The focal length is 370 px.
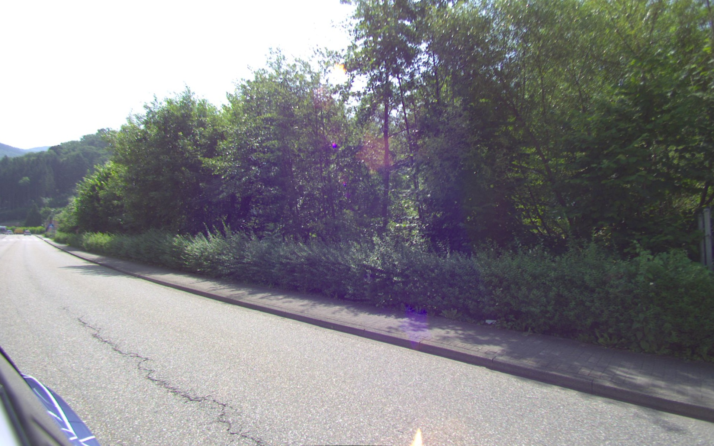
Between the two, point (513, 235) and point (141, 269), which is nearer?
point (513, 235)

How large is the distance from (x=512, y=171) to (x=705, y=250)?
11.5 ft

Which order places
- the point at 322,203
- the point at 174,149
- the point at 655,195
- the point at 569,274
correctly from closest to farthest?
the point at 569,274 → the point at 655,195 → the point at 322,203 → the point at 174,149

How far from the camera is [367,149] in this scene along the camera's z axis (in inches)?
401

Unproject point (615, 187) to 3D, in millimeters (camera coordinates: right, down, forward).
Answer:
(4457, -555, 6273)

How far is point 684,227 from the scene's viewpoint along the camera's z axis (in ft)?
18.2

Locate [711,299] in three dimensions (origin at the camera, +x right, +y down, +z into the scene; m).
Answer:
(4.09, 0.86, 4.21)

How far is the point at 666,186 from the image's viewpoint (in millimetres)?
6624

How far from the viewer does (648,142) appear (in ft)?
21.3

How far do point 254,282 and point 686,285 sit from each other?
9.66m

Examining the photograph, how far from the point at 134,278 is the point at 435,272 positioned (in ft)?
38.9

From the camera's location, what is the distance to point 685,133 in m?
6.31

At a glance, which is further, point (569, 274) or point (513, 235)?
point (513, 235)

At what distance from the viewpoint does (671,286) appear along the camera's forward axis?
14.6ft

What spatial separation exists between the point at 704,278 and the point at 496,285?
7.93 feet

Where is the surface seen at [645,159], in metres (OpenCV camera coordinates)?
(4.62, -0.95, 5.84)

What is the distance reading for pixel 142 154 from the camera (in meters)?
22.9

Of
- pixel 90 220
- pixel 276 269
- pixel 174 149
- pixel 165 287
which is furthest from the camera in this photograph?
pixel 90 220

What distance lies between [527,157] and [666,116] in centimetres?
314

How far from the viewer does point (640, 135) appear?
6228mm

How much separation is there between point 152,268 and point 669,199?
18.5 meters

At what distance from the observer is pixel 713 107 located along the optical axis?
6.67 metres
